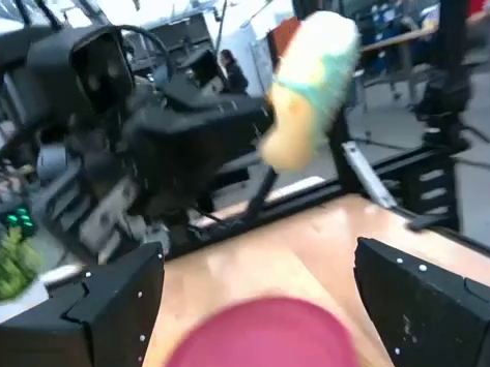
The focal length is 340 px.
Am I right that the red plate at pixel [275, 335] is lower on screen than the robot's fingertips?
Yes.
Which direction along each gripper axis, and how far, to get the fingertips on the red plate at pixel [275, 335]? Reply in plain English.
To land the fingertips on the red plate, translate the gripper 4.4 cm right, 22.5 cm down and 19.9 cm forward.
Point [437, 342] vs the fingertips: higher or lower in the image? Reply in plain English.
Point [437, 342] is lower in the image.
